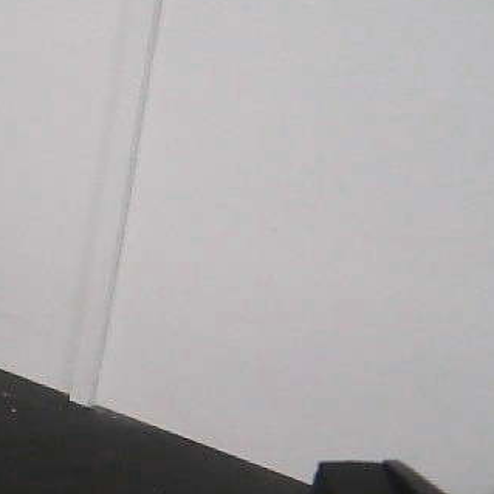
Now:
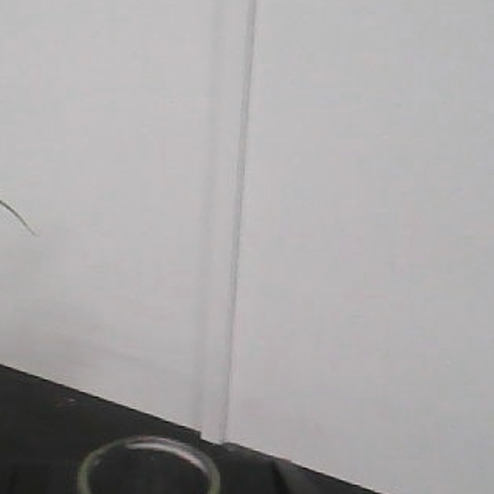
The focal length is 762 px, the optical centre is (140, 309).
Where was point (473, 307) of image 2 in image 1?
[344, 273]
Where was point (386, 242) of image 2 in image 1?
[270, 205]
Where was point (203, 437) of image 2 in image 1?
[72, 399]
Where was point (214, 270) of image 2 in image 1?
[101, 225]
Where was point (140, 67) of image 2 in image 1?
[47, 11]
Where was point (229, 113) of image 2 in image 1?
[132, 66]
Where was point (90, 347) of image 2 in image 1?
out of view
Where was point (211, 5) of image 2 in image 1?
out of view
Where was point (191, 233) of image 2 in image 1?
[81, 185]
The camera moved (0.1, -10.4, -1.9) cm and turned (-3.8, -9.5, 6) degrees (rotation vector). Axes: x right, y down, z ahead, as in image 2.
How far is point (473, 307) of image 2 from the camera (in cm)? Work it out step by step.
Same point in image 1: (344, 273)
Lens distortion: small
With the camera's turn undone = (344, 273) rotated by (3.8, 9.5, -6) degrees = (481, 189)
Parallax in y = 189 - 307 = -118 px
Pixels from centre = 189 - 309 = -120 px
Depth = (focal length * move down - pixels from centre * move ahead) / parallax = (762 * (-10.4) - (-120) * (-1.9)) / (-118) = (-7924.8 - 228) / (-118) = -8152.8 / (-118) = 69.1 cm
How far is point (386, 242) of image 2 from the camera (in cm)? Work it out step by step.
Same point in image 1: (270, 205)
Lens distortion: small
With the camera's turn undone = (270, 205) rotated by (3.8, 9.5, -6) degrees = (392, 127)
Parallax in y = 127 - 242 = -115 px
Pixels from centre = 127 - 309 = -182 px
Depth = (focal length * move down - pixels from centre * move ahead) / parallax = (762 * (-10.4) - (-182) * (-1.9)) / (-115) = (-7924.8 - 345.8) / (-115) = -8270.6 / (-115) = 71.9 cm
